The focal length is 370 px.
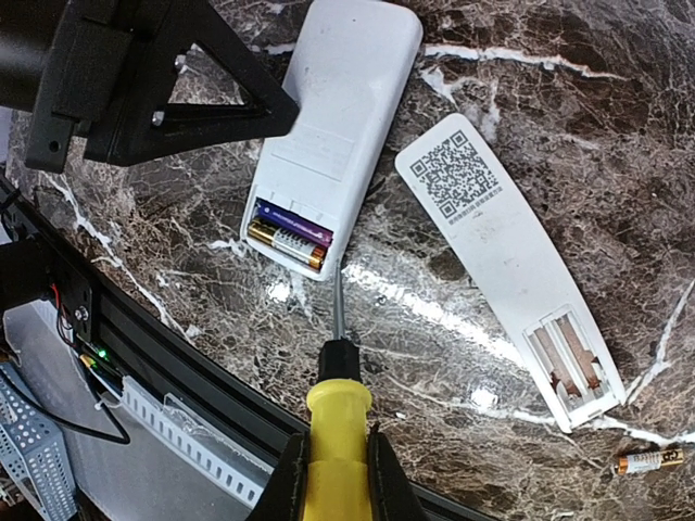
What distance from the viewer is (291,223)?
17.5cm

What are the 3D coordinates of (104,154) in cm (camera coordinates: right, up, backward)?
(-8.0, 3.7, -10.7)

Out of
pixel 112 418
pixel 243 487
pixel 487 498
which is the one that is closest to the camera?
pixel 487 498

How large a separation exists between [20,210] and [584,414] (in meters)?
0.508

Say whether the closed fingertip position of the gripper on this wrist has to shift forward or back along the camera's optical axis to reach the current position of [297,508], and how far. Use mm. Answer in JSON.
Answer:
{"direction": "back", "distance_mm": 34}

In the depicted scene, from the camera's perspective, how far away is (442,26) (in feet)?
0.458

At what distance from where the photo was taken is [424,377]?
7.11 inches

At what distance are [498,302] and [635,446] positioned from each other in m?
0.132

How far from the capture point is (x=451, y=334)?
6.71 inches

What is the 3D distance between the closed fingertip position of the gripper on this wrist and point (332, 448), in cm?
1.5

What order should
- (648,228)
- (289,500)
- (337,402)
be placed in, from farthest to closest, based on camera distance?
(648,228) > (337,402) > (289,500)

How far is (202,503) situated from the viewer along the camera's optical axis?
289mm

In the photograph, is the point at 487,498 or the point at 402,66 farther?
the point at 487,498

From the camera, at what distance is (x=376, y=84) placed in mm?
141

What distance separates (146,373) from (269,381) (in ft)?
0.426

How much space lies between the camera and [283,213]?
0.575ft

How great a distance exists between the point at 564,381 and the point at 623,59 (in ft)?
0.481

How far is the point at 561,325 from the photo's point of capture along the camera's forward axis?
13.3 centimetres

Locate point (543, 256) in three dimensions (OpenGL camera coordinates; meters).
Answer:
(0.079, 0.002, -0.128)

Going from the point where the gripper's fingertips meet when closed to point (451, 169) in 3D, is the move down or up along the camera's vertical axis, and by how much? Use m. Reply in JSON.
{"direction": "up", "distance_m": 0.087}

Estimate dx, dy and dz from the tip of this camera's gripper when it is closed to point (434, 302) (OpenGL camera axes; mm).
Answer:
(45, 33, -77)

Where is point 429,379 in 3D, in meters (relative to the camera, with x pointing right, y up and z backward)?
(0.047, -0.060, -0.180)

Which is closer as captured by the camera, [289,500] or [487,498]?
[289,500]

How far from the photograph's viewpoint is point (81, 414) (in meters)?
0.351

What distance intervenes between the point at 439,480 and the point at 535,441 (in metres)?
0.063

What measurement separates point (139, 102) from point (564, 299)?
0.171 metres

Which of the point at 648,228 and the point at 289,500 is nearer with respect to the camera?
the point at 289,500
